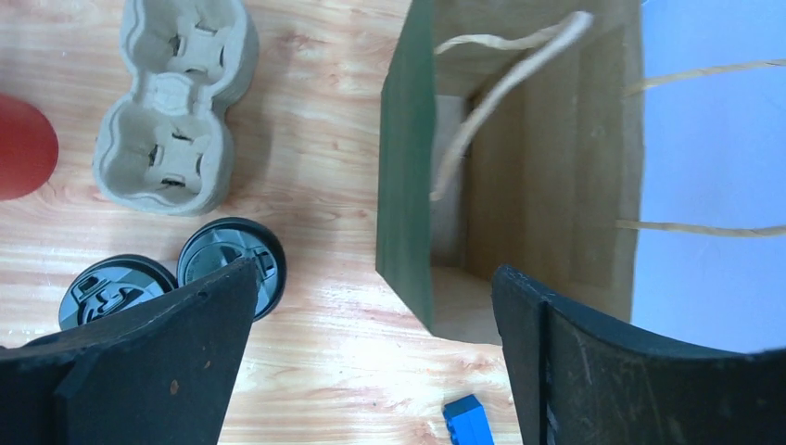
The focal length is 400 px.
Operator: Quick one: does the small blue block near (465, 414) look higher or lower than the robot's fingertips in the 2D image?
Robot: lower
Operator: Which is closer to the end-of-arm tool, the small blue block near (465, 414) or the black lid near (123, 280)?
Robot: the black lid
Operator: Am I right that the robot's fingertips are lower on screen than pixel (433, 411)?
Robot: no
